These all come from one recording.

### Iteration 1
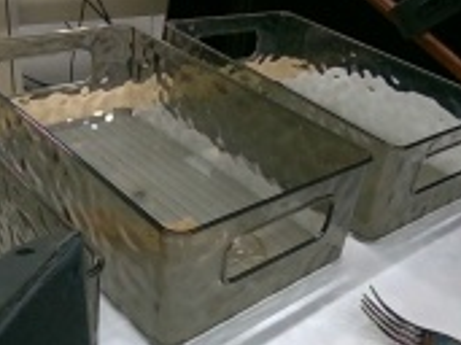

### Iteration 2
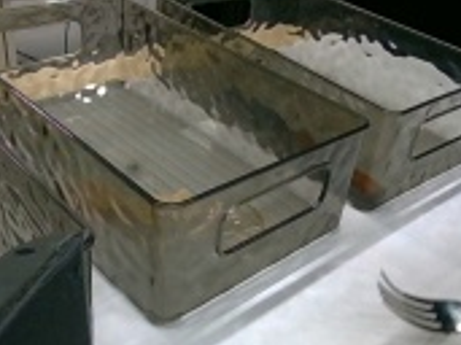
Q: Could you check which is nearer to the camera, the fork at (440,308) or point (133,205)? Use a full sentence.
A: The nearer to the camera, of the fork at (440,308) and point (133,205), is point (133,205).
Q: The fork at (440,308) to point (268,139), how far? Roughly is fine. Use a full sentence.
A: The Euclidean distance from the fork at (440,308) to point (268,139) measures 17 centimetres.
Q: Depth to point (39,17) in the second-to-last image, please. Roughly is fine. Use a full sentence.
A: The range from the camera to point (39,17) in the second-to-last image is 170 centimetres.
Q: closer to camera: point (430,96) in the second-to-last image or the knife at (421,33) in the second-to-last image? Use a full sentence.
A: Of point (430,96) in the second-to-last image and the knife at (421,33) in the second-to-last image, the one in front from the camera's view is the knife at (421,33) in the second-to-last image.
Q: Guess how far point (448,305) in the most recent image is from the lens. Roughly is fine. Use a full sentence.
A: Along the camera's viewing axis, point (448,305) in the most recent image is 32 centimetres out.
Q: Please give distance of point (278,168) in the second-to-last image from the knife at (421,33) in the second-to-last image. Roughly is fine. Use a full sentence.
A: Between point (278,168) in the second-to-last image and the knife at (421,33) in the second-to-last image, the distance is 13 centimetres.
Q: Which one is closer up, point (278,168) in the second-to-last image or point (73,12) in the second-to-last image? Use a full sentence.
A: In the comparison between point (278,168) in the second-to-last image and point (73,12) in the second-to-last image, the closer to the camera is point (278,168) in the second-to-last image.
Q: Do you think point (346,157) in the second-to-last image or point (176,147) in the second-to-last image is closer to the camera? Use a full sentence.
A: Comparing point (346,157) in the second-to-last image with point (176,147) in the second-to-last image, the nearer to the camera is point (346,157) in the second-to-last image.
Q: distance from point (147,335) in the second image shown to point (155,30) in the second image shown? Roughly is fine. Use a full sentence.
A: The segment joining point (147,335) in the second image shown and point (155,30) in the second image shown has a length of 27 centimetres.
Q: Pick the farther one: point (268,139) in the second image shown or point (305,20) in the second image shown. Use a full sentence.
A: Of point (268,139) in the second image shown and point (305,20) in the second image shown, the one farther from the camera is point (305,20) in the second image shown.
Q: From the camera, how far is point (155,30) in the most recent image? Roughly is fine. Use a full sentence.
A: From where the picture was taken, point (155,30) in the most recent image is about 48 centimetres away.
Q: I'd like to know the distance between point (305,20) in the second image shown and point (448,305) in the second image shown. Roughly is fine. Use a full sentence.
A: Measured point to point, point (305,20) in the second image shown and point (448,305) in the second image shown are 36 centimetres apart.
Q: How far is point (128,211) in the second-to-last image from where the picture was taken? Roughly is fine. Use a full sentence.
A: The camera depth at point (128,211) in the second-to-last image is 27 centimetres.
